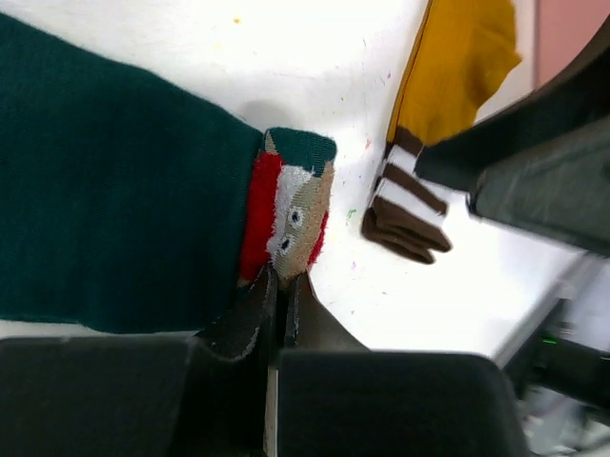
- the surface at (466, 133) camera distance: 16.1 centimeters
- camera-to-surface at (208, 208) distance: 14.2 centimeters
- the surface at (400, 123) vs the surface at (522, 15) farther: The surface at (522, 15)
